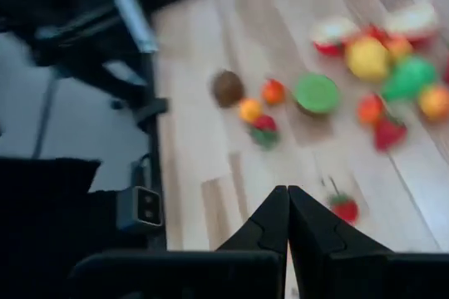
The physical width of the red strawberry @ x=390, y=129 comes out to 3.3 centimetres.
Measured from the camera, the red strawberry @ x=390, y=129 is 27.0 centimetres away.
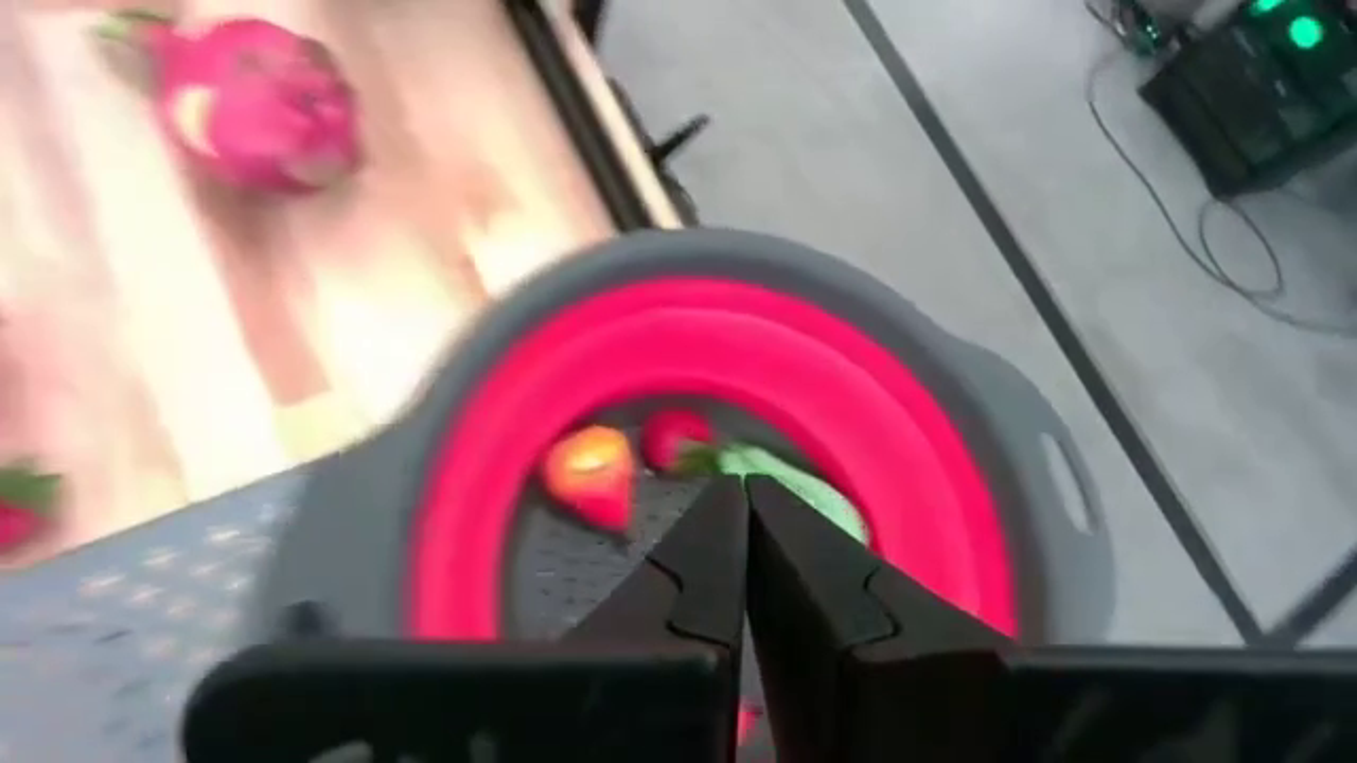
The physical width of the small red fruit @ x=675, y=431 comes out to 2.8 centimetres.
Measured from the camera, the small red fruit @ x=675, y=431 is 25.8 centimetres away.
